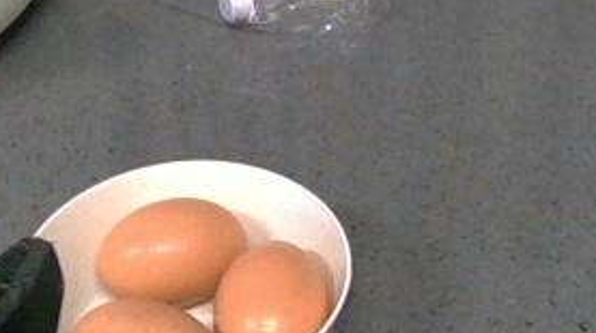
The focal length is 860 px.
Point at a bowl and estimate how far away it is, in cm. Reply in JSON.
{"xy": [267, 203], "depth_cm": 35.1}
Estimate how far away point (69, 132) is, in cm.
45.4
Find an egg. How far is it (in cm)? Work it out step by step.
Location: (168, 252)
Edges: (104, 239), (234, 259)
Size in the image = √((234 − 104)² + (259 − 239)²) = 132 px
Actual size ≈ 5.1 cm
Depth = focal length × actual size / size in the image = 860 × 5.1 / 132 = 33.2 cm
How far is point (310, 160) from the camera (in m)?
0.436
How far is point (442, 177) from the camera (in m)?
0.424
